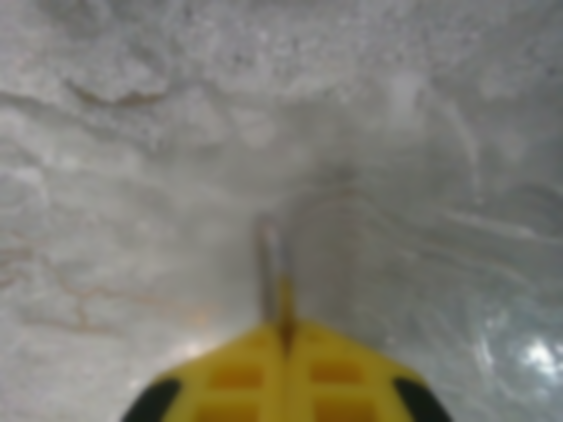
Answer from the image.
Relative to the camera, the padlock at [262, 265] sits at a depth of 11.6 cm.
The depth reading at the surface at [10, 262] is 14.0 cm.
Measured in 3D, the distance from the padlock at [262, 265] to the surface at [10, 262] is 10.8 cm.
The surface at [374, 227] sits 10.6 cm from the camera.
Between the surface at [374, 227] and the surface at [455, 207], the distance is 2.4 cm.
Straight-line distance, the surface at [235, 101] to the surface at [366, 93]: 4.1 cm.
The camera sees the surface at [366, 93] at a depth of 10.1 cm.
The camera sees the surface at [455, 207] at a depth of 10.0 cm.
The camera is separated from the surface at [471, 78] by 9.4 cm.
